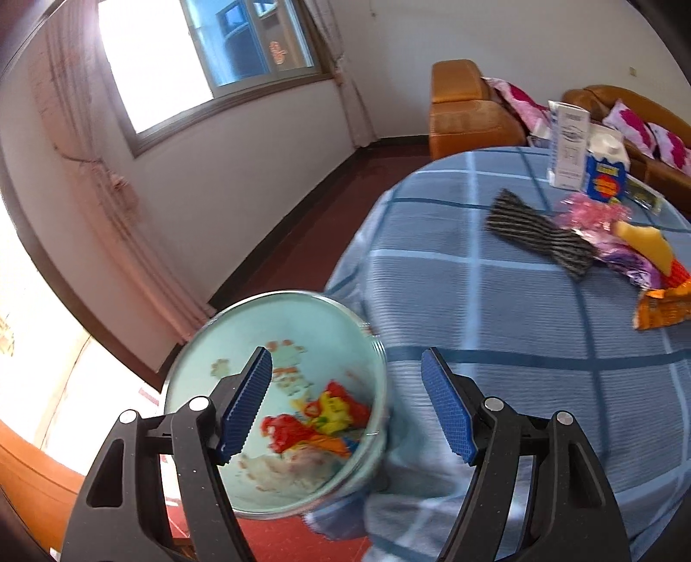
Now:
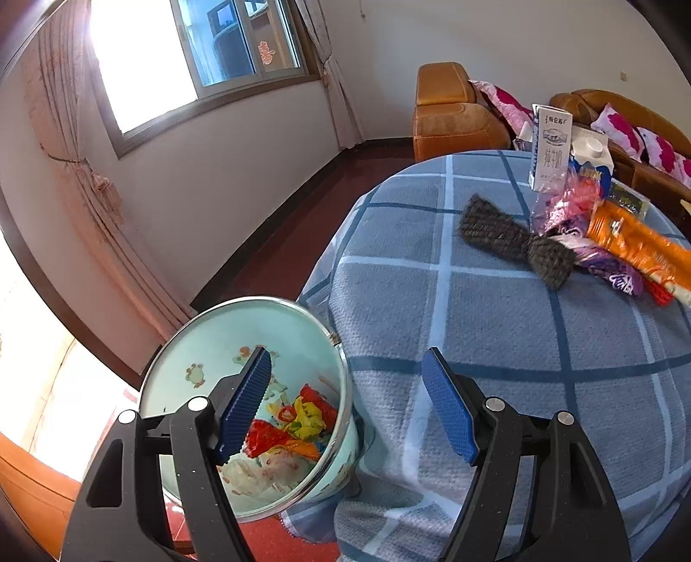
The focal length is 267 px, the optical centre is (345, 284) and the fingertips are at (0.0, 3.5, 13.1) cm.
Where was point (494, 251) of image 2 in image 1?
[521, 245]
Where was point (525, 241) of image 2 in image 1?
[551, 235]
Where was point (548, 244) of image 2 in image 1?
[572, 239]
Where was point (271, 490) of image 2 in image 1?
[295, 486]
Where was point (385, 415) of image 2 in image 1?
[424, 403]
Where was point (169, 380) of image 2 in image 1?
[194, 376]
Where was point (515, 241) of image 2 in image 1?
[541, 235]
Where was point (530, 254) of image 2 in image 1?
[555, 248]
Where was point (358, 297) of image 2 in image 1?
[393, 289]
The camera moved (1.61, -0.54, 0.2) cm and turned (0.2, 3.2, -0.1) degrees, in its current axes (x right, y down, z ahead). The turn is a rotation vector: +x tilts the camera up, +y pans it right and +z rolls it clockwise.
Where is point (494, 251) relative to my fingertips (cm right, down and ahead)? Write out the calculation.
Match in image 1: (521, 245)
Lens distortion: too large to triangulate
Estimated depth ≈ 22.9 cm
Right of the camera ≈ 14.5 cm
Down from the camera ≈ -3.1 cm
Offset = (right, down, depth) - fingertips = (14.5, -3.1, 22.9) - (0.0, 3.5, 13.1) = (14.5, -6.6, 9.8) cm
Would the fingertips close on that exact spot? no
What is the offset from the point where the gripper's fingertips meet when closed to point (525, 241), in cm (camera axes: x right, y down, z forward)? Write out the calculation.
Match in image 1: (551, 235)
Lens distortion: too large to triangulate
Estimated depth ≈ 20.2 cm
Right of the camera ≈ 16.4 cm
Down from the camera ≈ -3.9 cm
Offset = (right, down, depth) - fingertips = (16.4, -3.9, 20.2) - (0.0, 3.5, 13.1) = (16.4, -7.4, 7.1) cm
Would the fingertips close on that exact spot? no
